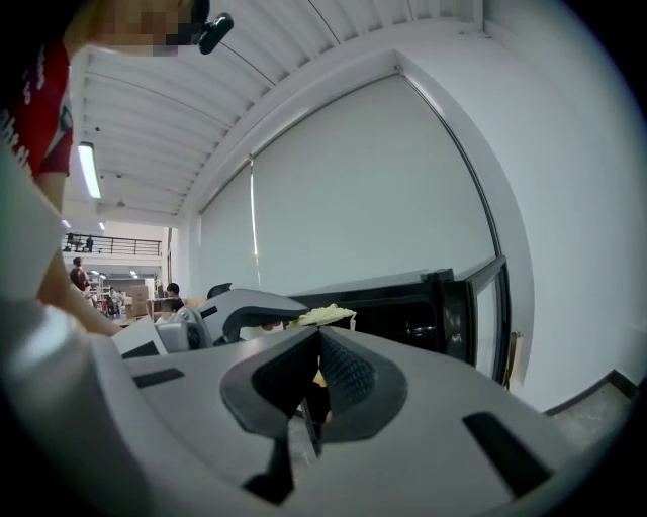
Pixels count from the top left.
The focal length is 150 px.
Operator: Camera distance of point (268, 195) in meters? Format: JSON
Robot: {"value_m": 1.37}
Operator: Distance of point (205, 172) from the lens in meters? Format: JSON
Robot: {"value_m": 1.81}
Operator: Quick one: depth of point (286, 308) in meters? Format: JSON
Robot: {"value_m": 0.16}
